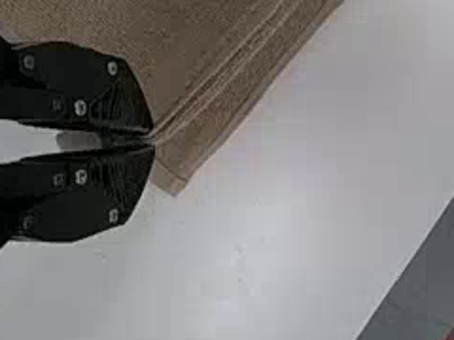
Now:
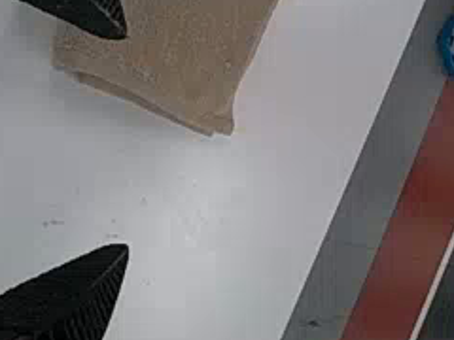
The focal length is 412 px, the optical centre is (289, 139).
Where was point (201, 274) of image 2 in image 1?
[202, 328]
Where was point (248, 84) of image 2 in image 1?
[301, 104]
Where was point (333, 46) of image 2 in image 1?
[424, 76]
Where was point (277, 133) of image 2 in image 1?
[330, 172]
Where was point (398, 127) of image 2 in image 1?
out of view
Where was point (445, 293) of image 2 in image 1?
out of view
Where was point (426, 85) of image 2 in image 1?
out of view
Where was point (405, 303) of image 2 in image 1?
out of view
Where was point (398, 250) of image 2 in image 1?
out of view
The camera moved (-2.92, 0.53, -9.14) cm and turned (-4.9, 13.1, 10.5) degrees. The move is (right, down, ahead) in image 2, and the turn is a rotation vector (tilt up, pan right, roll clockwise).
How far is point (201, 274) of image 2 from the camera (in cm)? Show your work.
In image 1: (202, 328)
Lens distortion: small
Without the rotation = (202, 328) rotated by (4.9, -13.1, -10.5) degrees = (138, 320)
Shift in x = 138 - 201 = -63 px
Pixels from centre = 138 - 289 = -151 px
Depth = (focal length · move right - pixels from centre · move ahead) / shift = (412 · (-2.92) - (-151) · (-9.14)) / (-63) = (-1203.04 - 1380.14) / (-63) = -2583.18 / (-63) = 41.0 cm
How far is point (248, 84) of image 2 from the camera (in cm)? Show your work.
In image 1: (301, 104)
Lens distortion: small
Without the rotation = (301, 104) rotated by (4.9, -13.1, -10.5) degrees = (196, 74)
Shift in x = 196 - 248 = -52 px
Pixels from centre = 196 - 289 = -93 px
Depth = (focal length · move right - pixels from centre · move ahead) / shift = (412 · (-2.92) - (-93) · (-9.14)) / (-52) = (-1203.04 - 850.02) / (-52) = -2053.06 / (-52) = 39.5 cm
